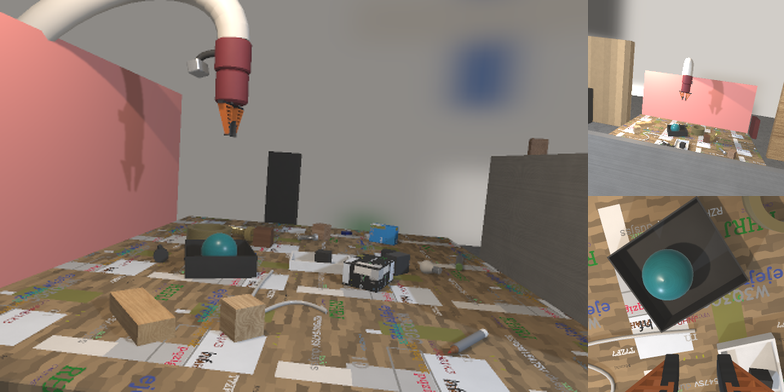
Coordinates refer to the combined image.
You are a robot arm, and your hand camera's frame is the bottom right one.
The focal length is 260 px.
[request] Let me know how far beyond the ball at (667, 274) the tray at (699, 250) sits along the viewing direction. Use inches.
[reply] 2.2
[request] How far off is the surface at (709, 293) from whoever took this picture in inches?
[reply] 15.0
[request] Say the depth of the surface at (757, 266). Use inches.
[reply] 14.5
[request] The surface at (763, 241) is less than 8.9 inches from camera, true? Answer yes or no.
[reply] No
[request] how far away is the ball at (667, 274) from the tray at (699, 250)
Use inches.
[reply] 3.1
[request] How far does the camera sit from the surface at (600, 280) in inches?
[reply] 15.1
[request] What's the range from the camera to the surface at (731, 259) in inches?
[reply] 14.3
